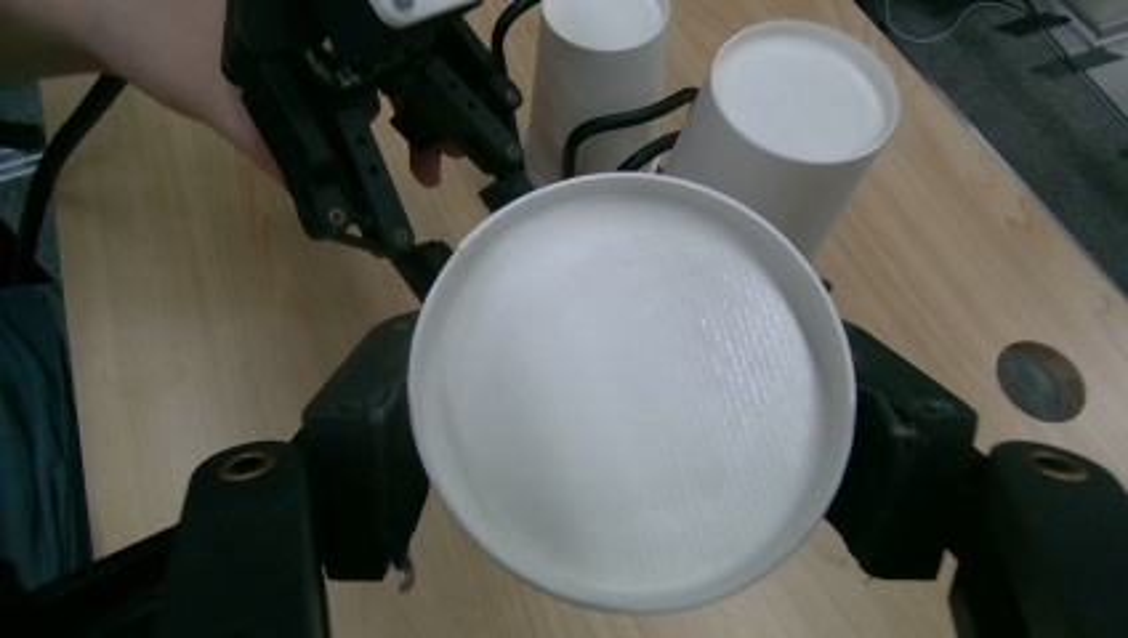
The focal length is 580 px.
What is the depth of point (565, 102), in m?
0.260
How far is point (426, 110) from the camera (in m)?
0.214
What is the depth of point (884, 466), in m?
0.073
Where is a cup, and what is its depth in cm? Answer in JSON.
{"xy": [626, 400], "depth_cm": 7.6}
